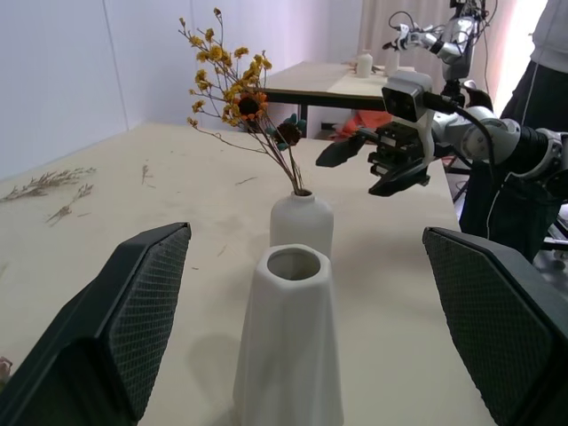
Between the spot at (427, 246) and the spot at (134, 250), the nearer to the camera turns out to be the spot at (134, 250).
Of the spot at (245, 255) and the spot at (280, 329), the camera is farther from the spot at (245, 255).
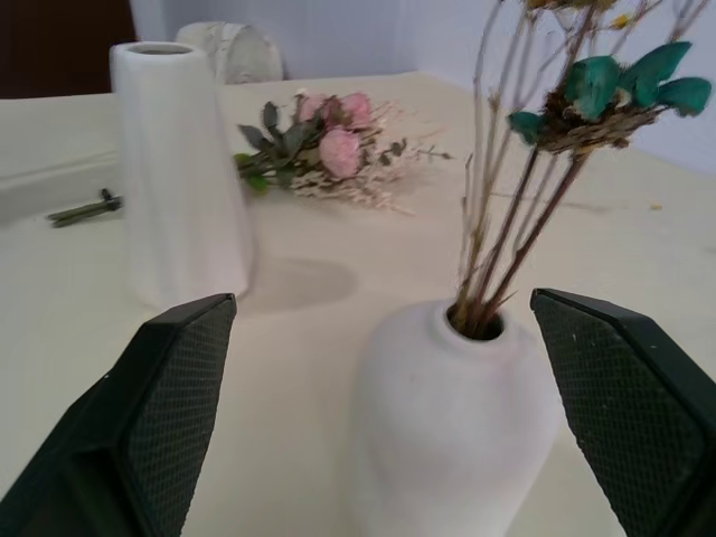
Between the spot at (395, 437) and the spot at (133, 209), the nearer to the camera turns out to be the spot at (395, 437).
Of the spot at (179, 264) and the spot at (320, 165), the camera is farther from the spot at (320, 165).
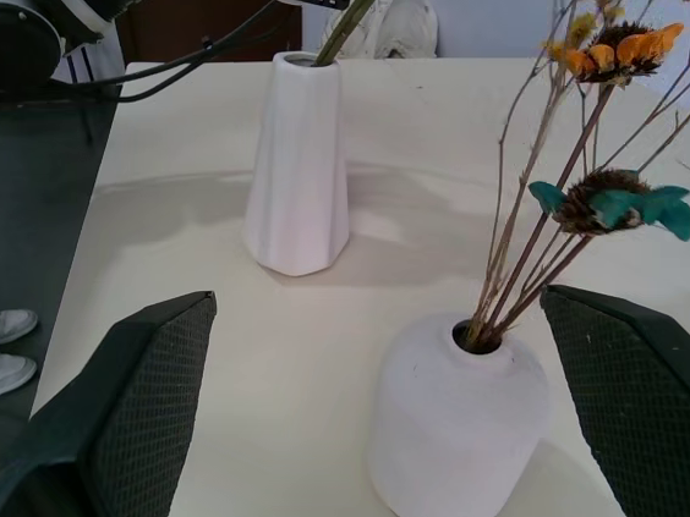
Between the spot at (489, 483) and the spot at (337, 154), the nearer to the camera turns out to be the spot at (489, 483).
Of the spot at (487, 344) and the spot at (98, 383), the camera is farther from the spot at (487, 344).
